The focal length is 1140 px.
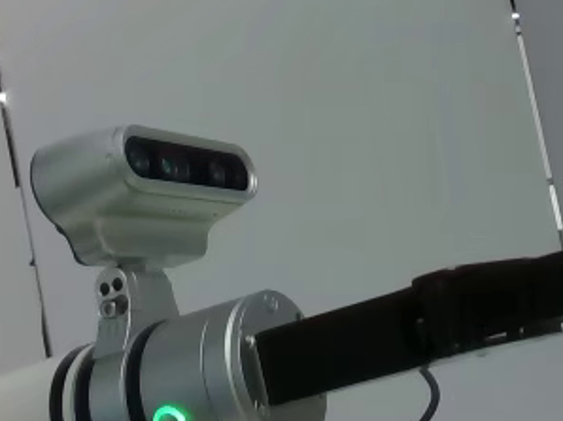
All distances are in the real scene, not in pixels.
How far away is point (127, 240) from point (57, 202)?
0.094 feet

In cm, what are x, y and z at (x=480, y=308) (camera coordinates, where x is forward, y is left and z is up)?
(36.0, -6.3, -3.1)

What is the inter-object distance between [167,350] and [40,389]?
0.053 metres

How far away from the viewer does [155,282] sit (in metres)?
0.439

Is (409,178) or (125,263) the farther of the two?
(409,178)

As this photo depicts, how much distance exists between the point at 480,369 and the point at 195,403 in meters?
0.524

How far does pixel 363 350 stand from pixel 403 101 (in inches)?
20.74

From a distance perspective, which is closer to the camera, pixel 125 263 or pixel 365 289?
pixel 125 263

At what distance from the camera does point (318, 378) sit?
0.382 metres

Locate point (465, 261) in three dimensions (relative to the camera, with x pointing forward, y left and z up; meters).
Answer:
(0.880, -0.143, -0.040)

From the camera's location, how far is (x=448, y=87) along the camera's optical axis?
89.2 centimetres

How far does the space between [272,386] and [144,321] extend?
6.1 centimetres

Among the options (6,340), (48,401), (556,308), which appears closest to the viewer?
(556,308)

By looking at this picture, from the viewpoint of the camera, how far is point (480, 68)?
900 millimetres

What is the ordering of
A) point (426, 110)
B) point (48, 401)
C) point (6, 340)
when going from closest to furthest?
point (48, 401) → point (6, 340) → point (426, 110)

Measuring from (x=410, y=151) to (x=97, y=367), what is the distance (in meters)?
0.504

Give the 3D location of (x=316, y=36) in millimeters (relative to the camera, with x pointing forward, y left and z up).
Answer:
(867, -26, 132)

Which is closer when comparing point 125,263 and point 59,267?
point 125,263

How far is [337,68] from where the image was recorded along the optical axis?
86.8cm

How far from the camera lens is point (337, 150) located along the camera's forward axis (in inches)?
33.94

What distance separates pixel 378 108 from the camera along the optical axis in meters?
0.874

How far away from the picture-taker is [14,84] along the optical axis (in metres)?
0.805

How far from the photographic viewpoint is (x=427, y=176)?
0.879 metres
